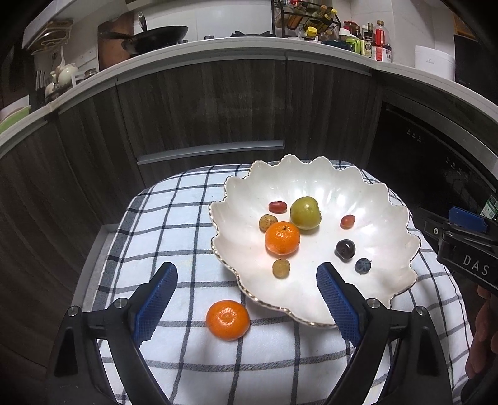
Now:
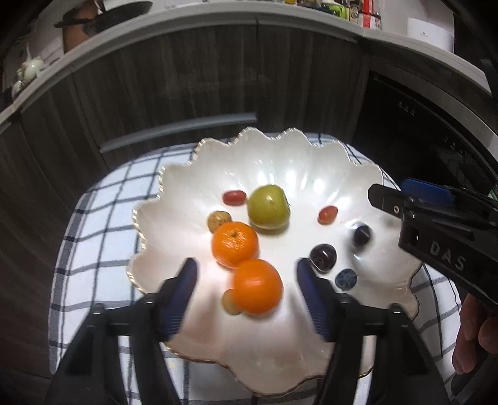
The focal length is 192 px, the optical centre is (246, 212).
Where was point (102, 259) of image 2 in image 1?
[160, 250]
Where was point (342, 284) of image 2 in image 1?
[360, 268]
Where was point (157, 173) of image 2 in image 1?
[208, 186]
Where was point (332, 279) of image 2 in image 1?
[353, 266]
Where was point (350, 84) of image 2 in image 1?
[365, 113]
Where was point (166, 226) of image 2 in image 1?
[230, 223]
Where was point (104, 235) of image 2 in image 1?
[162, 231]
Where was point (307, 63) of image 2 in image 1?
[328, 95]
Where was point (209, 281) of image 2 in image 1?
[262, 265]
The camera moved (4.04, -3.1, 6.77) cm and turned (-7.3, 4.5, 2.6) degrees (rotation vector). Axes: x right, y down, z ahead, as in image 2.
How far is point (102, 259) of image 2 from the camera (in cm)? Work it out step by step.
Match in image 1: (160, 250)
Lens distortion: too large to triangulate
Estimated depth ≈ 19.0 cm
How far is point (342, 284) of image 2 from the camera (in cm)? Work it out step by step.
Match in image 1: (360, 268)
Lens distortion: too large to triangulate
Estimated depth ≈ 16.1 cm
